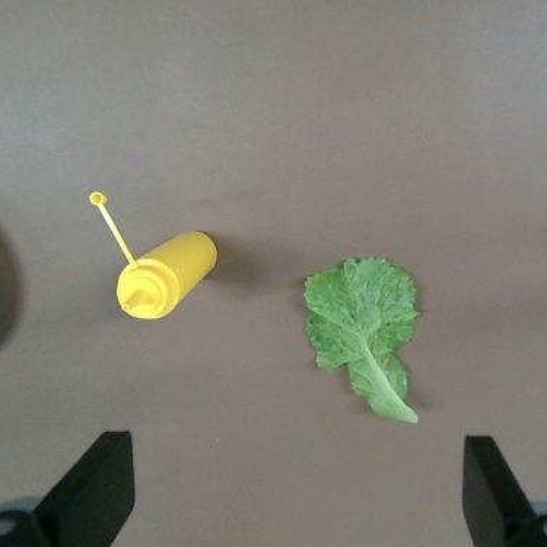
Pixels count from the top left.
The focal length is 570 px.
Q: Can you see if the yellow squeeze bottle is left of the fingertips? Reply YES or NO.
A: YES
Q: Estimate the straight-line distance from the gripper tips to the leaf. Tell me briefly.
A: 38.8 cm away.
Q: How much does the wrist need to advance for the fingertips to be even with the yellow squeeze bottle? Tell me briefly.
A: Around 25.6 cm forward.
